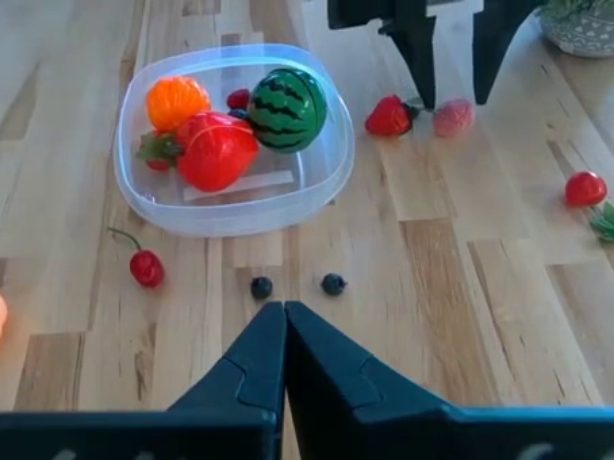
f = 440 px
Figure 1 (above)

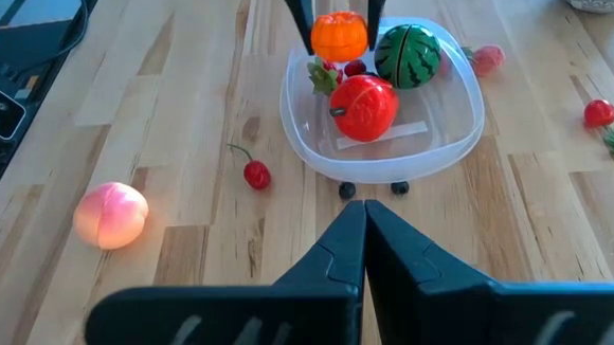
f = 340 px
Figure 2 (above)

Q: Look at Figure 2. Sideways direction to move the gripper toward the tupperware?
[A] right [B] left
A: [A] right
